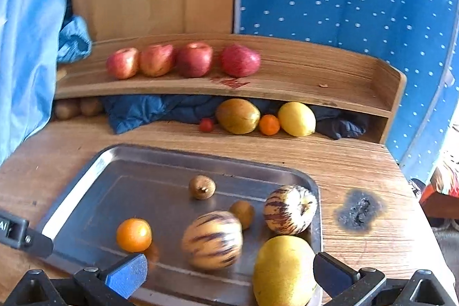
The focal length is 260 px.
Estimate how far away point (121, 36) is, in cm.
43.6
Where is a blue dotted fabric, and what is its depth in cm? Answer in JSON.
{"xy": [402, 11], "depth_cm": 30.8}
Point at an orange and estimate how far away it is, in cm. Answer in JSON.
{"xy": [133, 234], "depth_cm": 22.7}
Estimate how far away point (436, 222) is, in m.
1.145
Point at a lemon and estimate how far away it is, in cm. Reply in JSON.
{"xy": [296, 118], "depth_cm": 38.0}
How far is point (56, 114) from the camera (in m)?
0.432
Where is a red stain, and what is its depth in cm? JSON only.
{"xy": [231, 82], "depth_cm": 40.1}
